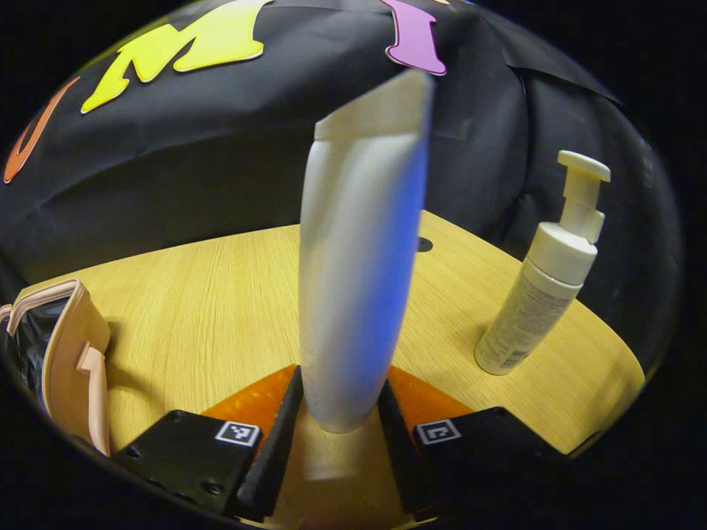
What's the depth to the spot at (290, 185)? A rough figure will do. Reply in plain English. I'd estimate 35 cm.
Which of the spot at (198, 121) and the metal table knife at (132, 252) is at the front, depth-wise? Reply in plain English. There isn't a metal table knife in this view.
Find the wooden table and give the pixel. (205, 309)
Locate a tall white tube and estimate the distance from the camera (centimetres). (359, 265), 6 cm
